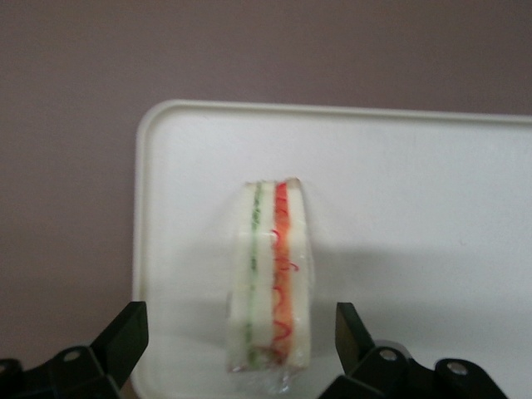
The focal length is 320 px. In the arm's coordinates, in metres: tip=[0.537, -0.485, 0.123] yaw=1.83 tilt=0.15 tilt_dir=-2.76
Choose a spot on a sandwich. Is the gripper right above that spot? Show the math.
Sandwich: pixel (271, 274)
Going straight down, the gripper lands at: (248, 291)
Gap right in the image ≈ 0.015 m
Gap up in the image ≈ 0.009 m
Image right, in the arm's axes = (cos(yaw), sin(yaw)) = (cos(1.83), sin(1.83)) = (-0.256, 0.967)
Image up, in the arm's axes = (-sin(yaw), cos(yaw)) = (-0.967, -0.256)
Move = gap right × image right + gap up × image up = 0.015 × (-0.256, 0.967) + 0.009 × (-0.967, -0.256) = (-0.013, 0.012) m
New position = tip + move = (0.537, -0.485) + (-0.013, 0.012) = (0.524, -0.473) m
Distance to move = √((-0.013)² + 0.012²) = 0.018 m
Lined up (within 0.02 m)? 0.018 < 0.02, so yes
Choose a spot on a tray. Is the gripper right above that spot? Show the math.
Tray: pixel (416, 182)
Going straight down, the gripper lands at: (248, 291)
Gap right in the image ≈ 0.137 m
Gap up in the image ≈ 0.066 m
Image right, in the arm's axes = (cos(yaw), sin(yaw)) = (cos(1.83), sin(1.83)) = (-0.256, 0.967)
Image up, in the arm's axes = (-sin(yaw), cos(yaw)) = (-0.967, -0.256)
Move = gap right × image right + gap up × image up = 0.137 × (-0.256, 0.967) + 0.066 × (-0.967, -0.256) = (-0.099, 0.116) m
New position = tip + move = (0.537, -0.485) + (-0.099, 0.116) = (0.438, -0.369) m
Distance to move = √((-0.099)² + 0.116²) = 0.153 m
Lined up (within 0.02 m)? 0.153 ≥ 0.02, so no
